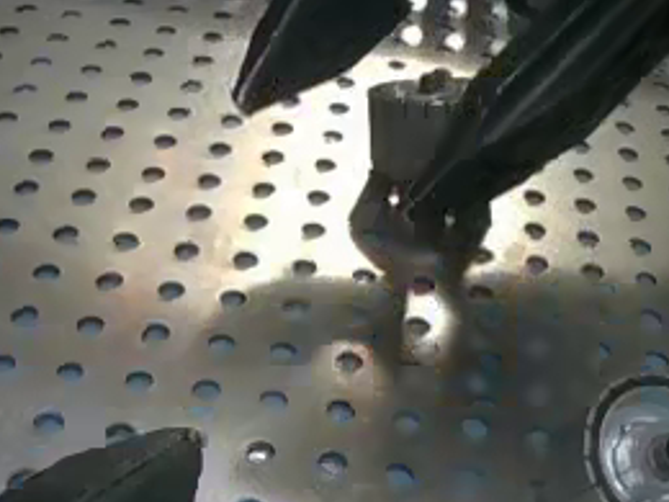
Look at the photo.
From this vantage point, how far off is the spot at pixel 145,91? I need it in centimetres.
31.3
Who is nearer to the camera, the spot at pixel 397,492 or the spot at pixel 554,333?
spot at pixel 397,492
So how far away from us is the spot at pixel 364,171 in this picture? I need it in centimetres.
29.4
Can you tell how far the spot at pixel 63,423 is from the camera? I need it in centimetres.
21.8
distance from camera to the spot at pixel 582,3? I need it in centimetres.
21.5
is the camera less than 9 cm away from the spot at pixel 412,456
No.
